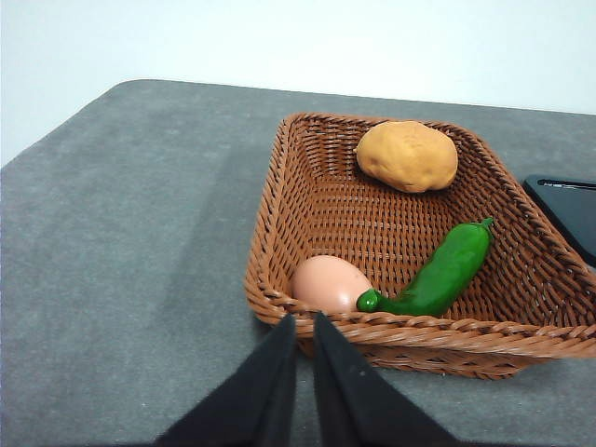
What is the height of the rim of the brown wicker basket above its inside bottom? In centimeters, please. 5.3 cm
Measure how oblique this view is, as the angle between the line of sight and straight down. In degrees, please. 57 deg
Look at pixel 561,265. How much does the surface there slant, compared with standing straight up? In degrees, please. 32 deg
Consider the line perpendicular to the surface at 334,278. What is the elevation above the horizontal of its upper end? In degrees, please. 79 deg
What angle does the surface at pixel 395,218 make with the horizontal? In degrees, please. 1 deg
